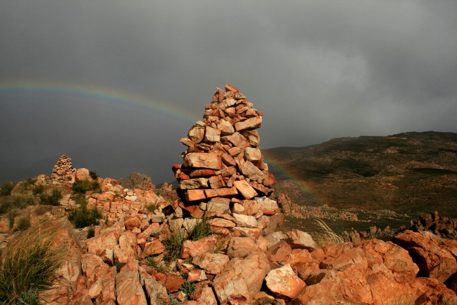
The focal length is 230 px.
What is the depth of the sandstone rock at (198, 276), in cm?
421.9
